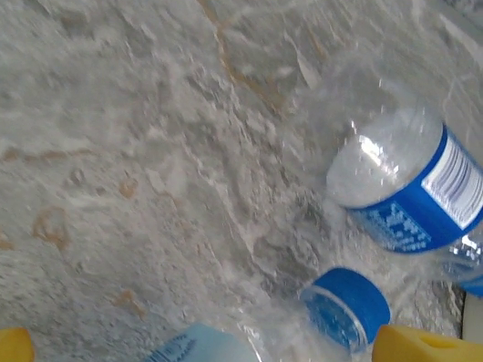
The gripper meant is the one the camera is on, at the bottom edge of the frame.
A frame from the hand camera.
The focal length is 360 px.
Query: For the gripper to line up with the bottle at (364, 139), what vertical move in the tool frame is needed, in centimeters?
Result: up: 3.4
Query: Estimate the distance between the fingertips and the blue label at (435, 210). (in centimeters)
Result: 11.8
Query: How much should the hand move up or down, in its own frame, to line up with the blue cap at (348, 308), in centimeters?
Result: down: 2.1
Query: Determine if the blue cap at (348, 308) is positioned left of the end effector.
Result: No.
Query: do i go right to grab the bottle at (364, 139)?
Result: Yes.
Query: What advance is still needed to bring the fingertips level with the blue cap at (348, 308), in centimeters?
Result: 4.0
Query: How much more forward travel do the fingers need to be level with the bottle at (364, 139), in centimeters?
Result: 8.5
